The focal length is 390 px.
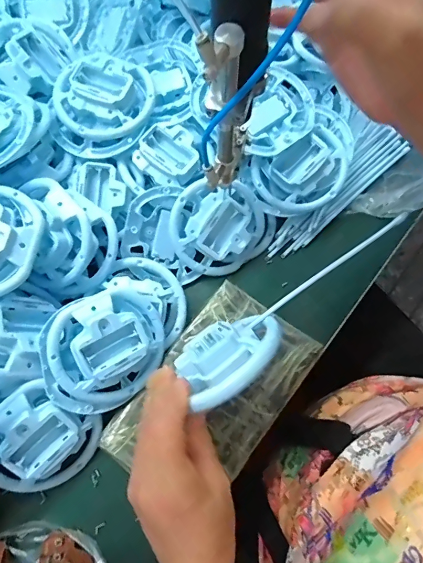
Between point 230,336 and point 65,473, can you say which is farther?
point 65,473

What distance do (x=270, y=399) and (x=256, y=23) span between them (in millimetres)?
304

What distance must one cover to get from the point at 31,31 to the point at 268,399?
0.47m

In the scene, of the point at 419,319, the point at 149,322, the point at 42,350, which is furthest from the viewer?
the point at 419,319

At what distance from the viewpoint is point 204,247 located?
405mm

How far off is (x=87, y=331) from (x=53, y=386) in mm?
57

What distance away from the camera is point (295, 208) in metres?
0.43

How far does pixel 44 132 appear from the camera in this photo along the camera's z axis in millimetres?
404

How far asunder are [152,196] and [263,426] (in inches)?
9.90

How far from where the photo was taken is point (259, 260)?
44.7 cm

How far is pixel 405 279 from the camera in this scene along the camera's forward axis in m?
1.27

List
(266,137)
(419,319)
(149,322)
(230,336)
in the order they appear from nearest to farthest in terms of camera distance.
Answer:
(230,336), (149,322), (266,137), (419,319)

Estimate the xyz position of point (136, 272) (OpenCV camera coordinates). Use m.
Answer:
(-0.080, -0.010, 0.415)

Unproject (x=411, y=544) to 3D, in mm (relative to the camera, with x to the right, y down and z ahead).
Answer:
(99, 131, 193)

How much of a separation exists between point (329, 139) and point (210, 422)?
330 mm

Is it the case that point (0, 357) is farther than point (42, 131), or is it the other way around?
point (42, 131)

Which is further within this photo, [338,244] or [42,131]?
[338,244]

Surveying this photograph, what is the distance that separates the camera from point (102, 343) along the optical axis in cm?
34.8

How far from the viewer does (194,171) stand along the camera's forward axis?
0.42 meters

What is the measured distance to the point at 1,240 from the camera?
1.068ft

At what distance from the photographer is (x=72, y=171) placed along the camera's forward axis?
40.7 cm

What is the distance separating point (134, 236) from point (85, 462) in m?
0.23

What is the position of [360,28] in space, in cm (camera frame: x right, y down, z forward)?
(7.9, -13.5, 20.8)
